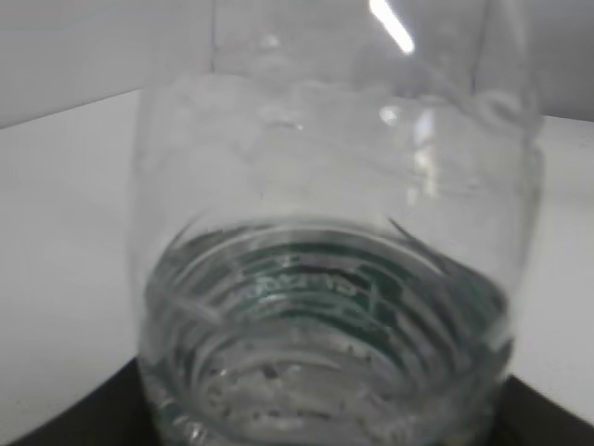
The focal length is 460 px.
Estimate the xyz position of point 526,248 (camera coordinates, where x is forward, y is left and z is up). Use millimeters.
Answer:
(295, -147, -26)

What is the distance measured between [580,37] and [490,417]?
0.592 meters

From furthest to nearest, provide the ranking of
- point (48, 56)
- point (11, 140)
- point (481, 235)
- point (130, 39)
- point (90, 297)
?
point (130, 39), point (48, 56), point (11, 140), point (481, 235), point (90, 297)

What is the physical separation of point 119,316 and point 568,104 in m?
0.579

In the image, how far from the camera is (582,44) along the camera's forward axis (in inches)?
21.01

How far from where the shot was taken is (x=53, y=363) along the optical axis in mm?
177

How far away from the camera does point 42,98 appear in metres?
0.446

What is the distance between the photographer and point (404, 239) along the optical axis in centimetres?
29.7

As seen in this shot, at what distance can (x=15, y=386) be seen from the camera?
165mm

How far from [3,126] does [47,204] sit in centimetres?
18.8

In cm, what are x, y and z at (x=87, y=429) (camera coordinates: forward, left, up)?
(7.0, 3.2, -3.4)

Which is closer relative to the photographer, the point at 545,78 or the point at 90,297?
the point at 90,297

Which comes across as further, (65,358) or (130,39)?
(130,39)

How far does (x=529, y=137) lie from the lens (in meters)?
0.488

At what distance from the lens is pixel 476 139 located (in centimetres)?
47.2

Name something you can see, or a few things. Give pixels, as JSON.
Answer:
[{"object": "bottle", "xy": [325, 280]}]

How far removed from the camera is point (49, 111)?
45.7 cm

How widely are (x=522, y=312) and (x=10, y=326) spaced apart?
23.3 cm
